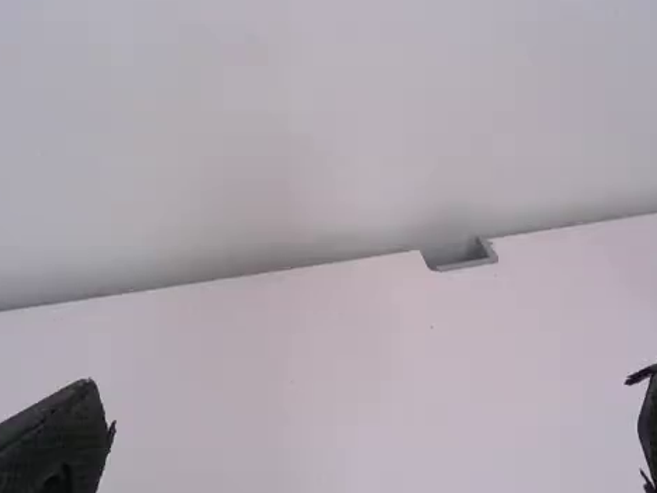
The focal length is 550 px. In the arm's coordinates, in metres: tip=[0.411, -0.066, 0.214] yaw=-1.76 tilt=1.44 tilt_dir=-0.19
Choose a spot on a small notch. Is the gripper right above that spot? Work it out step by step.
Small notch: pixel (461, 256)
Spot straight below the gripper: below the image
Gap right in the image ≈ 0.094 m
Gap up in the image ≈ 0.349 m
Image right, in the arm's axes = (cos(yaw), sin(yaw)) = (cos(-1.76), sin(-1.76)) = (-0.188, -0.982)
Image up, in the arm's axes = (-sin(yaw), cos(yaw)) = (0.982, -0.188)
Move = gap right × image right + gap up × image up = 0.094 × (-0.188, -0.982) + 0.349 × (0.982, -0.188) = (0.325, -0.158) m
Goal = tip + move = (0.411, -0.066) + (0.325, -0.158) = (0.736, -0.224) m
Length of the move = √(0.325² + (-0.158)²) = 0.361 m
Lined up (within 0.02 m)? 0.361 ≥ 0.02, so no
